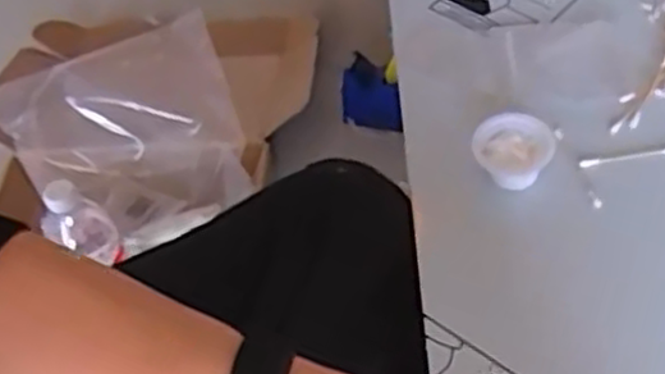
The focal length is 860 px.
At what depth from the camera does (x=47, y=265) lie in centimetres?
35.1

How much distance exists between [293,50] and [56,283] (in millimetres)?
1035

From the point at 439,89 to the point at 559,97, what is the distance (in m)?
0.09

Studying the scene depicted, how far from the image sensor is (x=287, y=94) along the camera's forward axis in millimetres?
1364

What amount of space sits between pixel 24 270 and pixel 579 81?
0.41 metres

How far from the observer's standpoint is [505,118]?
22.59 inches

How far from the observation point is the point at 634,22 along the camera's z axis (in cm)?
64.9

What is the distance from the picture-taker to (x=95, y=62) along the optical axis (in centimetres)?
120.6

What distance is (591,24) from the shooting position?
2.135 feet

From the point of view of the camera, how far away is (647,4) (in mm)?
658

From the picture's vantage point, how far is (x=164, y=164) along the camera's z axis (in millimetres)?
1166

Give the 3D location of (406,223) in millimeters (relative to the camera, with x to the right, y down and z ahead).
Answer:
(50, 24, 576)

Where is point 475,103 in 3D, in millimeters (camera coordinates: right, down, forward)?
(103, -61, 614)

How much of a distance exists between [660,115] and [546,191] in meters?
0.11

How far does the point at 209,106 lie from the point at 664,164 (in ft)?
2.43

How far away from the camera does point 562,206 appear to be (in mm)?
558

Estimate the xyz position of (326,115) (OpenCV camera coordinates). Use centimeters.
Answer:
(-0.4, -9.6, 117.7)

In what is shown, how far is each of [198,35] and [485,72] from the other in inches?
27.10
